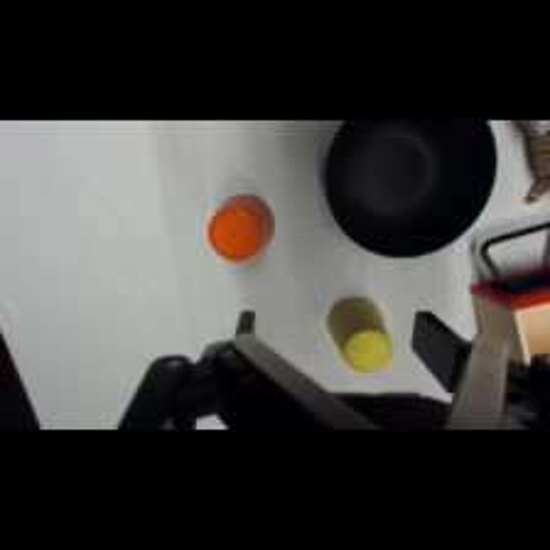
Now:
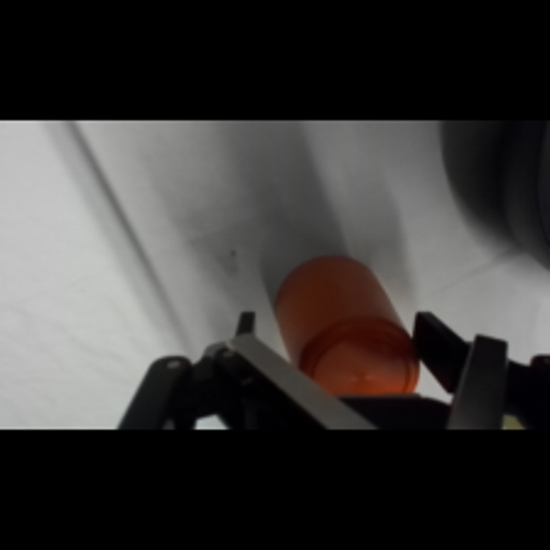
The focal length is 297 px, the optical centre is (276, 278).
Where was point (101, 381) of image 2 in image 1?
[111, 231]
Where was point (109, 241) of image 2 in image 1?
[139, 152]
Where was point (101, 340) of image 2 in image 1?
[119, 206]
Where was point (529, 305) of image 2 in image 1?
[347, 252]
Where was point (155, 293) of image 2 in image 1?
[155, 188]
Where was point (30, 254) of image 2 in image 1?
[96, 147]
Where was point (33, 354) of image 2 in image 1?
[78, 203]
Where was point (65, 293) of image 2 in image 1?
[107, 173]
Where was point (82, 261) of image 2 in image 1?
[122, 159]
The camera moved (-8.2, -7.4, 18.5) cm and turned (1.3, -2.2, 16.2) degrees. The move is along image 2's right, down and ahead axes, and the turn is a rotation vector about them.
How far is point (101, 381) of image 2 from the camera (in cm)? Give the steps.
Same point in image 1: (111, 231)
Lens distortion: small
With the camera's turn undone = (111, 231) rotated by (-1.3, 2.2, -16.2) degrees = (120, 284)
Shift in y = 284 - 381 = -97 px
Pixels from centre = 284 - 278 = 6 px
Depth = (focal length * move down - pixels from centre * move ahead) / shift = (297 * (-7.4) - 6 * 18.5) / (-97) = (-2197.8 - 111) / (-97) = -2308.8 / (-97) = 23.8 cm
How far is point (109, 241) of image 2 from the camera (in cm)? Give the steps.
Same point in image 1: (139, 152)
Lens distortion: small
With the camera's turn undone = (139, 152) rotated by (-1.3, 2.2, -16.2) degrees = (126, 202)
Shift in y = 202 - 241 = -39 px
Pixels from centre = 202 - 278 = -76 px
Depth = (focal length * move down - pixels from centre * move ahead) / shift = (297 * (-7.4) - (-76) * 18.5) / (-39) = (-2197.8 - (-1406)) / (-39) = -791.8 / (-39) = 20.3 cm
